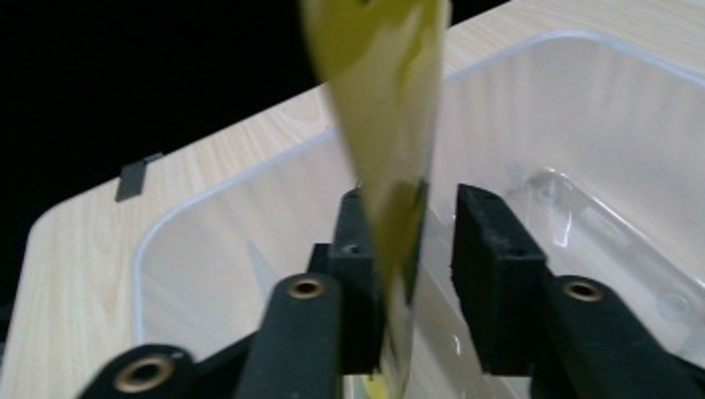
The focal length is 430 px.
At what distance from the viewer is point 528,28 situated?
39.0 cm

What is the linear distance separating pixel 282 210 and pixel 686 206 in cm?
19.3

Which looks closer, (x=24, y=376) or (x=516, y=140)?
(x=516, y=140)

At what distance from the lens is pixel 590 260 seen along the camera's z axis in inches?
8.88

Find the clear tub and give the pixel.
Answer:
(600,110)

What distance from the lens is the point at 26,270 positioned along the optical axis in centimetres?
33.7

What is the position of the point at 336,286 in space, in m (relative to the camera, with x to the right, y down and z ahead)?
(-0.002, 0.014, 0.071)

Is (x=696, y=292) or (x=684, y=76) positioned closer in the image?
(x=684, y=76)

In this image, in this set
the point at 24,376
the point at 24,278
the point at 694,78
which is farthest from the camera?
the point at 24,278

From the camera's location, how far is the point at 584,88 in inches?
8.66

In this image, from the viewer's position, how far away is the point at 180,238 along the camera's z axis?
0.644 feet

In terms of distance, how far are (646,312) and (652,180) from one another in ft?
0.212

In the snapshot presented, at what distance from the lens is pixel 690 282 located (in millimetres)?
203

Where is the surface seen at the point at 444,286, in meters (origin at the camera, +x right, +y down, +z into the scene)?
(0.051, 0.048, 0.237)

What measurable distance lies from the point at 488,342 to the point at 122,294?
284 millimetres

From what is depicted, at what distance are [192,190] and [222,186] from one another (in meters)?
0.169

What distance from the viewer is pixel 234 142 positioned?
0.382 m

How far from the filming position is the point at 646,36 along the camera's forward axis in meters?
0.339
